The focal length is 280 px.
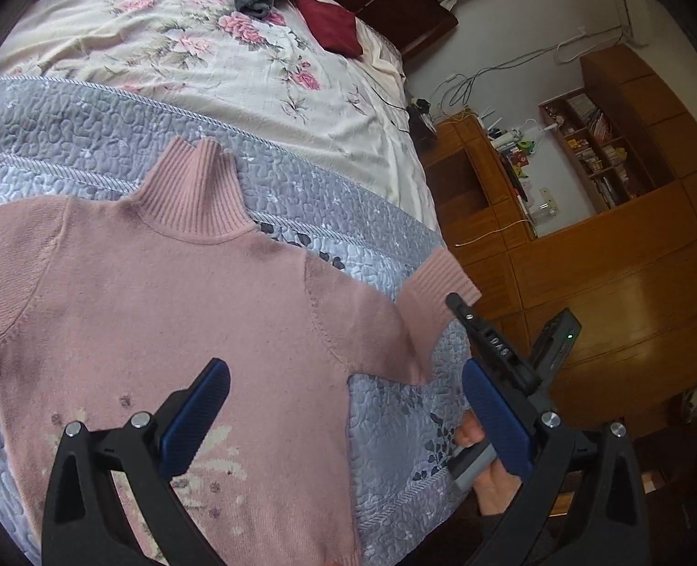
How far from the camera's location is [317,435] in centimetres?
31.8

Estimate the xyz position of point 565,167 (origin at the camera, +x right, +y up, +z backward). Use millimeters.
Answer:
(1830, 975, -1698)

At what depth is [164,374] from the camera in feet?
0.756

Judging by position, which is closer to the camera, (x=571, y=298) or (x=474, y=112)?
(x=571, y=298)

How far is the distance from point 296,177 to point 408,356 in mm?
380

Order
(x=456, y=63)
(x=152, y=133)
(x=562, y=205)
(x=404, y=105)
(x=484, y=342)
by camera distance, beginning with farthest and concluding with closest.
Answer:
(x=562, y=205) → (x=456, y=63) → (x=404, y=105) → (x=152, y=133) → (x=484, y=342)

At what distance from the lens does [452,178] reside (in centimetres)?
200.4

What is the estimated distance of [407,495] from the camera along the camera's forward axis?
15.55 inches

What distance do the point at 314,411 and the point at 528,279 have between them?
4.966 ft

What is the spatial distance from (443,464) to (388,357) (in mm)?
298

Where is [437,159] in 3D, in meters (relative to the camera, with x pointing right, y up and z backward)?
(0.683, 0.946, -1.938)

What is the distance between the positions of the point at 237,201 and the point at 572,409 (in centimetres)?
172.2

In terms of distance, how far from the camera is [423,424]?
47.9 cm

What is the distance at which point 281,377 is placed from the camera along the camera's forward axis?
320 mm

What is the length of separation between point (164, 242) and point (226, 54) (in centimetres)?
47.9

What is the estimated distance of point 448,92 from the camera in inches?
65.54

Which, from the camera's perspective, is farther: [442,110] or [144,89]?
[442,110]

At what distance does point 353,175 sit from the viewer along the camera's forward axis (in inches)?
23.25

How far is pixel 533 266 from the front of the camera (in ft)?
4.492

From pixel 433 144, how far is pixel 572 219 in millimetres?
1274

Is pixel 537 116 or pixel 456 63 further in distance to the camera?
pixel 537 116

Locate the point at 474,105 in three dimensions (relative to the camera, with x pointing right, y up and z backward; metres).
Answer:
(1.009, 1.414, -1.759)

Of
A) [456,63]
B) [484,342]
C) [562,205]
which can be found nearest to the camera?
[484,342]
